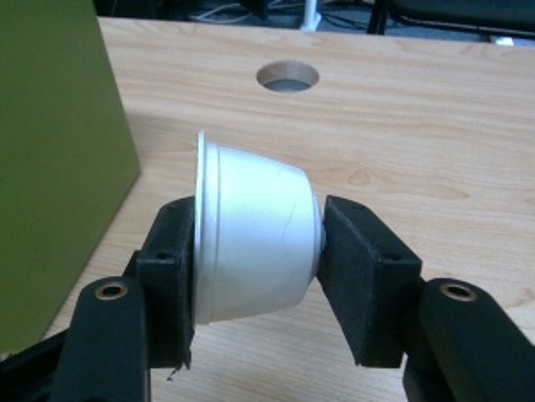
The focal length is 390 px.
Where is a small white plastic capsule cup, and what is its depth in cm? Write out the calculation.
Position in the image: (257, 224)
Edges: (256, 314), (260, 156)
Size in pixels = sqrt((260 - 256)**2 + (314 - 156)**2) = 158 px
Real size ~ 3.9 cm
Depth = focal length * real size / size in pixels = 390 * 3.9 / 158 = 9.6 cm
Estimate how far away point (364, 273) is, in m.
0.075
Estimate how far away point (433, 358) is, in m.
0.065
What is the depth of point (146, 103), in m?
0.295
